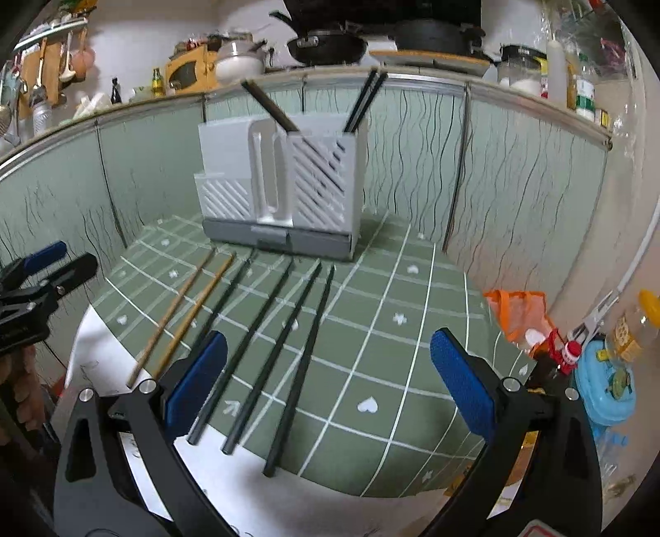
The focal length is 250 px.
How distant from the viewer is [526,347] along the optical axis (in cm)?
45.3

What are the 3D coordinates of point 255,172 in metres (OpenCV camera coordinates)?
(-0.094, -0.119, 0.306)

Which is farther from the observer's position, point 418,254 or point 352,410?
point 418,254

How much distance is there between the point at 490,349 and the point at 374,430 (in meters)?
0.15

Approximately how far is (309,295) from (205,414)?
169 mm

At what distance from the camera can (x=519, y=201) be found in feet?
1.64

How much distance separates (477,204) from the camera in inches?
22.07

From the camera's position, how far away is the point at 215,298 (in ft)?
0.90

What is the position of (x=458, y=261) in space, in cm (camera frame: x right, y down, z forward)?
(37.9, -0.8, 66.3)

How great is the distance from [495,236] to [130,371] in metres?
0.78

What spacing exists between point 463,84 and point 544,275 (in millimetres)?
577

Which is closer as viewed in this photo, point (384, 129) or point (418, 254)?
point (418, 254)

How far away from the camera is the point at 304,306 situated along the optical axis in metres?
0.27

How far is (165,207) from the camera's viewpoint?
0.78 meters

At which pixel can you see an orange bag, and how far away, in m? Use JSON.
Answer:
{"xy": [515, 309], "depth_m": 0.517}

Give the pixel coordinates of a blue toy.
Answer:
(607,384)

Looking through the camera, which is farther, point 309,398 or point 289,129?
point 289,129

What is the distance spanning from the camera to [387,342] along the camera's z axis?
0.23 m

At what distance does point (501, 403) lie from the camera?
0.06m
